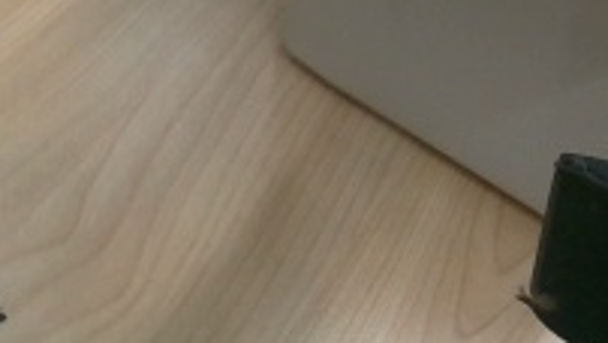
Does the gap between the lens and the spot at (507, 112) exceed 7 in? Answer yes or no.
yes
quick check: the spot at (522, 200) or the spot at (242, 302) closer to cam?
spot at (242, 302)
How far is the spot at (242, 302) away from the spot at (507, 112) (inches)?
3.9
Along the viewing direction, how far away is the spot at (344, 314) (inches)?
8.2
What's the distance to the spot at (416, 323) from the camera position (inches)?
8.4
